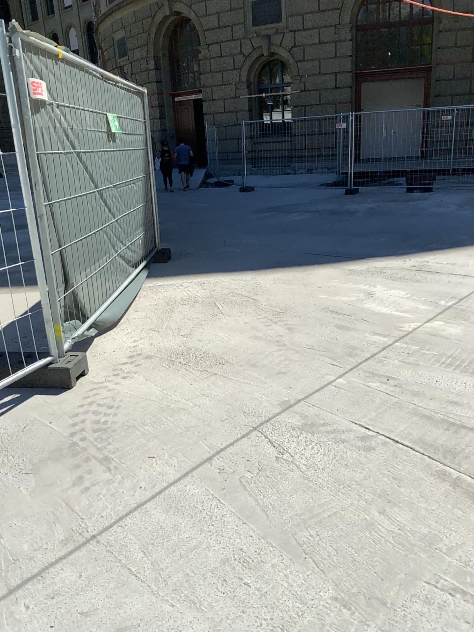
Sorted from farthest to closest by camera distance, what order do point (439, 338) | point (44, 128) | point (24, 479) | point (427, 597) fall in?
point (439, 338)
point (44, 128)
point (24, 479)
point (427, 597)

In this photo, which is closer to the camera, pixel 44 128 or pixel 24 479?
pixel 24 479

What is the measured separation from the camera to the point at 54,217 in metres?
3.29

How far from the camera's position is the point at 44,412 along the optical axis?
289 cm

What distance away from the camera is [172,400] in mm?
2963

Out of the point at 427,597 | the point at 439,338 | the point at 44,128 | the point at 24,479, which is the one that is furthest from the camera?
the point at 439,338

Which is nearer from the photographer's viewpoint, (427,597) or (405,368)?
(427,597)

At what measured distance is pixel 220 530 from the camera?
77.6 inches

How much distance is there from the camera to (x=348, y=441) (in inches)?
98.2

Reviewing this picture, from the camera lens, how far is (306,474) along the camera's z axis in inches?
89.4

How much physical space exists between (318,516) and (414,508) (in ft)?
1.24

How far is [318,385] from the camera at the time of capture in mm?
3098

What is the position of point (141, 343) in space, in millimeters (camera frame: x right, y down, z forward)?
(-703, 210, 3801)

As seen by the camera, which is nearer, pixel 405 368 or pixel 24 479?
pixel 24 479

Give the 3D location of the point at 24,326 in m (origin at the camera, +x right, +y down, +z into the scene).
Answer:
(-1.66, 0.09, 4.09)

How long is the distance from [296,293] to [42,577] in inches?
137

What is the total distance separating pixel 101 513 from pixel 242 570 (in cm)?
64

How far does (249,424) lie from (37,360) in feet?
5.33

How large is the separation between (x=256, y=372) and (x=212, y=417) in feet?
1.97

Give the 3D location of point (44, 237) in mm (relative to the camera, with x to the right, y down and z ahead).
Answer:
(-1193, -475, 3240)

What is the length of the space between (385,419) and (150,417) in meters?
1.22

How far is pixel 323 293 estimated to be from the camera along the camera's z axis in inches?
191

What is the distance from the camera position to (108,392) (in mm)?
3072
